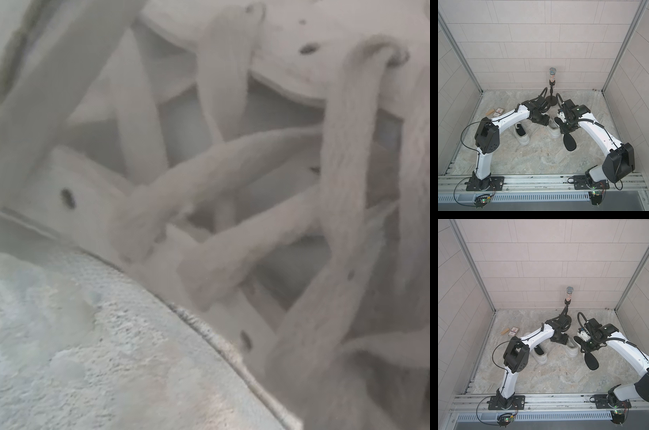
Q1. Which is the more distant of the surface at [103, 370] and the surface at [21, 8]?
A1. surface at [103, 370]

Q2. Please estimate how far the surface at [225, 375] lies from the surface at [194, 358]. Measure in centimetres. No need to be exact. Leave out the unit.
A2. 1

Q3. Between the surface at [134, 409] and the surface at [21, 8], how far is it? Measure in centimetres. No need to be exact. Leave out the unit.
A3. 11

Q4. Can you estimate how far the surface at [106, 277] is from the surface at [103, 370]? Measure in centimetres. No need to be exact. Leave out the unit.
A4. 3

